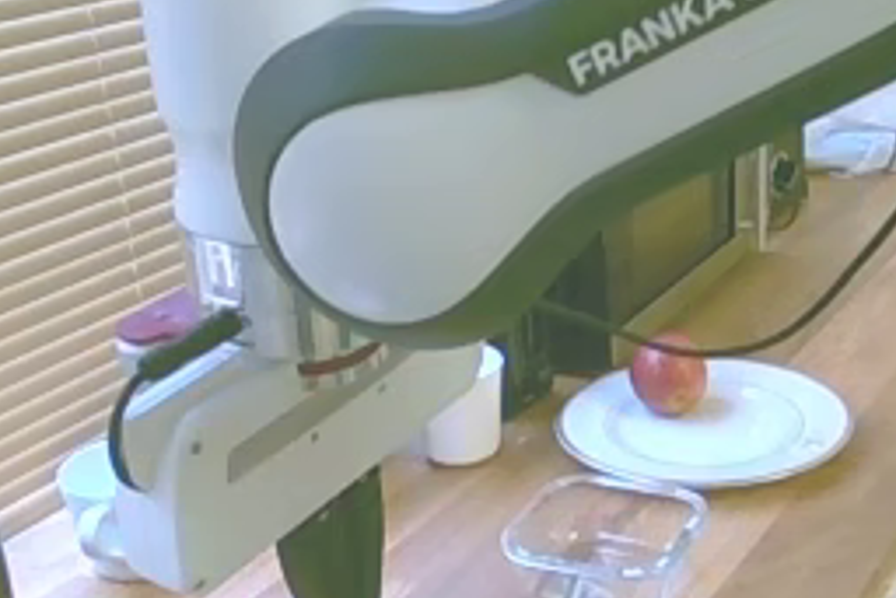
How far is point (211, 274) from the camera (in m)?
0.512
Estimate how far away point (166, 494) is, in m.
0.502
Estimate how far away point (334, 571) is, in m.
0.610
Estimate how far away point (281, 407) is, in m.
0.539
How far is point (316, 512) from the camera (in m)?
0.586
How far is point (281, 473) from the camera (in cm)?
54.6
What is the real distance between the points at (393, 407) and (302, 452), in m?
0.059
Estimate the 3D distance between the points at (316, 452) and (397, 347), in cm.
15.9
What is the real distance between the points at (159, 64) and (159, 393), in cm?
11.5
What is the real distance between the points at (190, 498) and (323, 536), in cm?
9.9
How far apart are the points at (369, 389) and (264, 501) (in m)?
0.070
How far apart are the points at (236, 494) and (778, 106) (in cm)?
26.9
